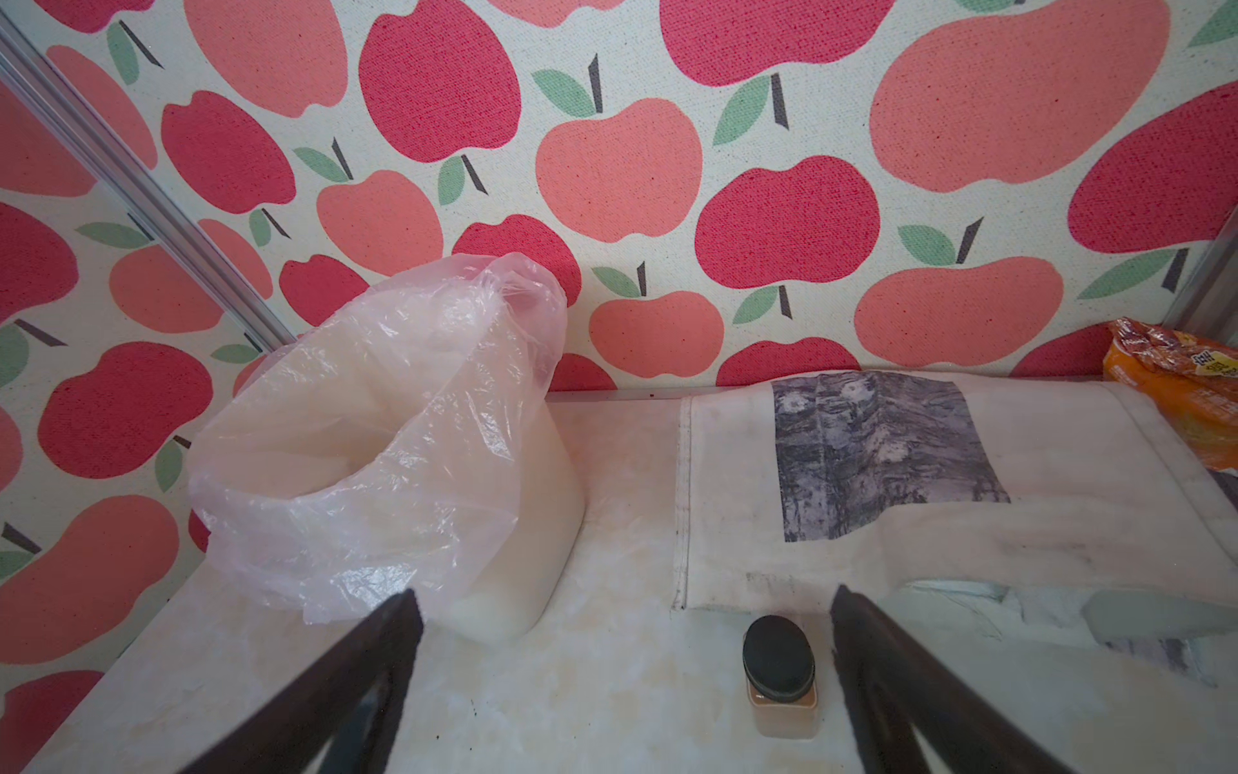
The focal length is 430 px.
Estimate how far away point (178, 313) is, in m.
0.657
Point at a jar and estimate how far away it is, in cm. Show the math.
Pixel: (780, 665)
Edge pixels: (747, 681), (814, 674)
Span in the image = sqrt((814 - 747)^2 + (681 - 674)^2) = 67 px
Actual span ≈ 4.1 cm
Distance from the camera = focal length * actual span / span in the image = 430 * 4.1 / 67 = 26.3 cm
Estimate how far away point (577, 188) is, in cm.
50.2
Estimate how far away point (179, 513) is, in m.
0.648
